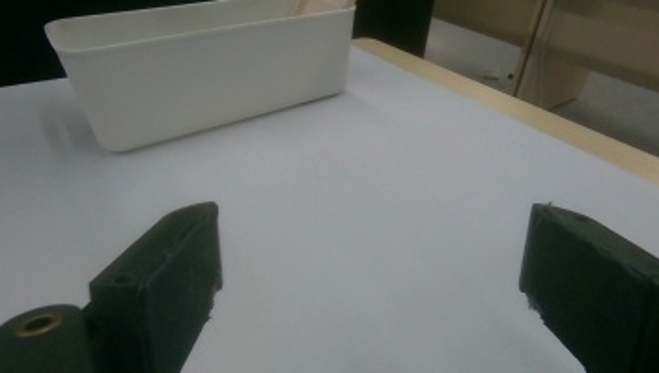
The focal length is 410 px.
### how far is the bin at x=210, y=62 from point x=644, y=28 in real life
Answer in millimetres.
About 1601 millimetres, straight-line.

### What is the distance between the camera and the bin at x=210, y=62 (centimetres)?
35.9 centimetres.

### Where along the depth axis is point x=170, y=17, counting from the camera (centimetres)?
41.8 centimetres, roughly.

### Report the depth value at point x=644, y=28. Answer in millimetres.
Close to 1365 millimetres.

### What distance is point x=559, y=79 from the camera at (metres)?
Somewhere near 1.931 metres.

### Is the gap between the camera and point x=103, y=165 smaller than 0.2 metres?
No

